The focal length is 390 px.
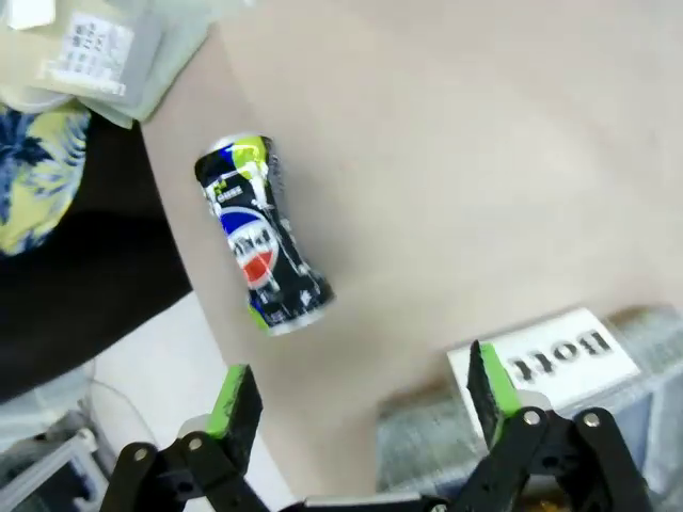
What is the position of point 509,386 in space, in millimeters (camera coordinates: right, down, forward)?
(52, 39, 109)

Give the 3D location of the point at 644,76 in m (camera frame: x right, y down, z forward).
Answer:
(0.246, -0.152, 0.219)

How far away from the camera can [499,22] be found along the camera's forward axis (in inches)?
8.95

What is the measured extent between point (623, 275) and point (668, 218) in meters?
0.068

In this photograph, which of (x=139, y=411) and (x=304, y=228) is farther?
(x=139, y=411)

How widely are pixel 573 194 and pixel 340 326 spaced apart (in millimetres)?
191

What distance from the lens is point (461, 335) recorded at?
25.6 cm

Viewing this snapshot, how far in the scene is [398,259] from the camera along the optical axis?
0.254 m

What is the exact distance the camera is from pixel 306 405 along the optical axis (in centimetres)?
27.2

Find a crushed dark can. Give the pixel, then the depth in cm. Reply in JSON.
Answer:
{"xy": [258, 238], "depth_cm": 21.0}

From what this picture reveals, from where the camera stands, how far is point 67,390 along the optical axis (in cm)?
31.1

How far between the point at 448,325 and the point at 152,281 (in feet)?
1.063

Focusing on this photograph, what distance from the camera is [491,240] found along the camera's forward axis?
24.8 centimetres

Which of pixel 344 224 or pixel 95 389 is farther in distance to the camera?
pixel 95 389

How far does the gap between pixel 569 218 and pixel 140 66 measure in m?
0.312

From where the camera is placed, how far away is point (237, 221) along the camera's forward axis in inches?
8.22

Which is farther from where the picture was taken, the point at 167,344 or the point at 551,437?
the point at 167,344

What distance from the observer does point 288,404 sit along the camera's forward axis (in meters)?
0.273
